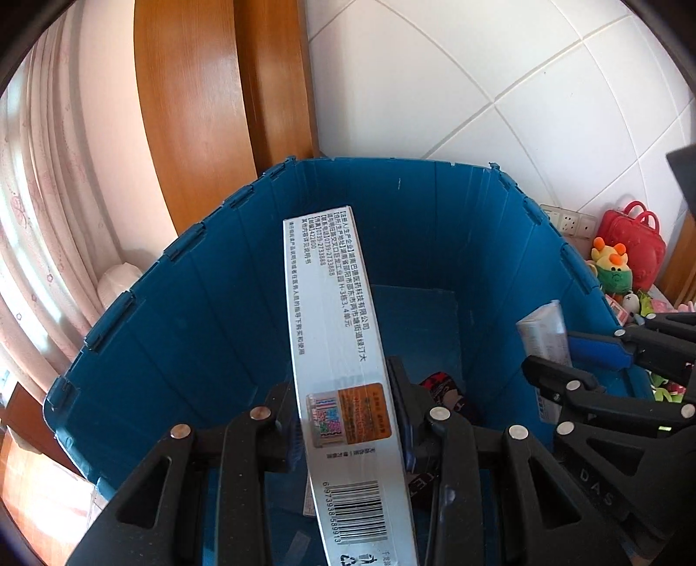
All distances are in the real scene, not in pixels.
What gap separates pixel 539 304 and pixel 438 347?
267 millimetres

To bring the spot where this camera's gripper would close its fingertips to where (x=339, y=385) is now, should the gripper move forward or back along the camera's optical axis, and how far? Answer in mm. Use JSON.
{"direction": "back", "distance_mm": 55}

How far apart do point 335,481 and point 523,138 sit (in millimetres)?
733

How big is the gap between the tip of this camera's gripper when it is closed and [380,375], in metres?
0.06

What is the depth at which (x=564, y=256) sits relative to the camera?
17.8 centimetres

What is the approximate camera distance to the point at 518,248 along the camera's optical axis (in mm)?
273

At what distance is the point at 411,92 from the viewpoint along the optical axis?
1.487 ft

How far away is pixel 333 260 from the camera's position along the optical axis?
96mm

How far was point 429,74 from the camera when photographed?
1.366 feet

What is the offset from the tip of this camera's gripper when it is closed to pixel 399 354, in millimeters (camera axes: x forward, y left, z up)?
(330, -93, -70)

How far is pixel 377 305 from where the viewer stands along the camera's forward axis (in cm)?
55.5

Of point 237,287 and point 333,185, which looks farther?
point 333,185

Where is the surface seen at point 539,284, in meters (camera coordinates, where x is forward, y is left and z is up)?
(0.218, -0.192, 0.011)

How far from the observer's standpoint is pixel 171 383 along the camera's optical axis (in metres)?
0.20

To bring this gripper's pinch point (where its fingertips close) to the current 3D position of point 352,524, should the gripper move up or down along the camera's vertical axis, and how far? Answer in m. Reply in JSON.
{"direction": "down", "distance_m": 0.031}

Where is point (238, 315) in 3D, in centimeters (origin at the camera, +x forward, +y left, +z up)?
(31.4, 13.6, -2.5)

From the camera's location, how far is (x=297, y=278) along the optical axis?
0.308ft

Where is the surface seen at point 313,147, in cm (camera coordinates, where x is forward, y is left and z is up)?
(48.8, 6.9, 30.1)

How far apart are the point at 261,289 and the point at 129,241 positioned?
0.95m

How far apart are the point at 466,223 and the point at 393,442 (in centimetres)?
49.3

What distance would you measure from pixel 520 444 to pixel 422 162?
18.45 inches

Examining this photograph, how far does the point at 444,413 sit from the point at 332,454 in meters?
0.04

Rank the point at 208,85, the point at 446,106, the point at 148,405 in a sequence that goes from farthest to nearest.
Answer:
the point at 446,106, the point at 208,85, the point at 148,405

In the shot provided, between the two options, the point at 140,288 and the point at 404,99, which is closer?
the point at 140,288

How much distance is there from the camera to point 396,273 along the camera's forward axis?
57.5cm

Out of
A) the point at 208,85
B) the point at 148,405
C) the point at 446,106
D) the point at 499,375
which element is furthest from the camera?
the point at 446,106

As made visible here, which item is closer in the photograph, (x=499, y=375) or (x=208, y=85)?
(x=499, y=375)
